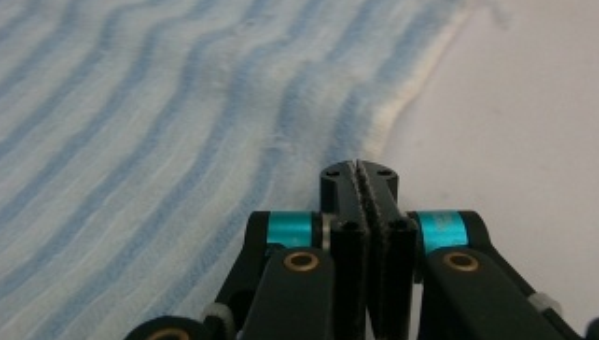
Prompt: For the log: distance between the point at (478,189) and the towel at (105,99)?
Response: 11.9 cm

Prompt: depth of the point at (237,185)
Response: 11.5 cm

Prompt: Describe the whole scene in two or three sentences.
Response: A blue and white striped cloth covers the left and upper part of a plain, pale surface. Your black gripper, with turquoise parts on both sides, reaches in from the bottom with its fingers together. The surface to the right of the cloth is bare.

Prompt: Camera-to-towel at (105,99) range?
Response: 13.2 cm

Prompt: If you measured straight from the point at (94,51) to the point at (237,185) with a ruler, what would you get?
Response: 7.5 cm

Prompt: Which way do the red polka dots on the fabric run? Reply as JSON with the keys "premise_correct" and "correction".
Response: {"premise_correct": false, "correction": "The fabric has no red polka dots; it has blue and white stripes."}

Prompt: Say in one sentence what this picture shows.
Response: A striped cloth lies on a pale surface, with your black gripper in front of it.

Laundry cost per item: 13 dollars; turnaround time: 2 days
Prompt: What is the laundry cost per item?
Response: 13 dollars

